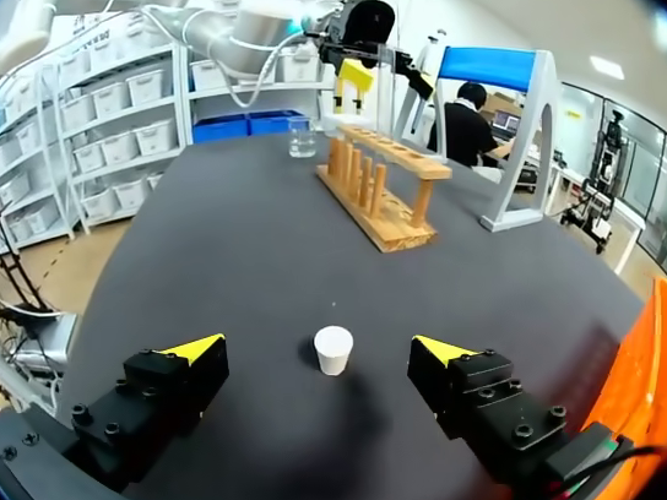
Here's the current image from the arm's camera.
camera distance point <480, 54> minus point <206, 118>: -167.3 centimeters
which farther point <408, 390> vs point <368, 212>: point <368, 212>
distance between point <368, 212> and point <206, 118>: 236.1 centimeters
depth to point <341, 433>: 11.5 centimeters
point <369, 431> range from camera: 11.5 centimeters
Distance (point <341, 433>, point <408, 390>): 4.9 centimeters
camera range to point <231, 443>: 10.3 centimeters
